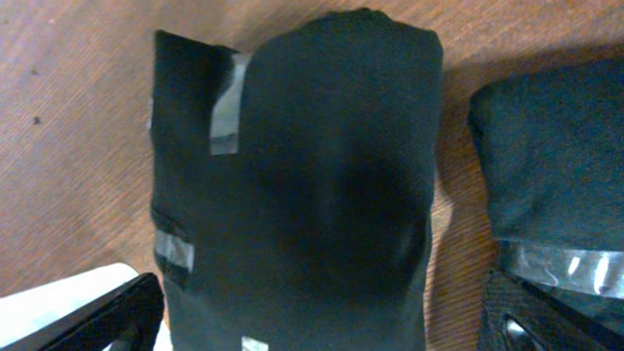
From the fingertips, the distance to the black garment at pixel [297, 213] comes to 3 centimeters.
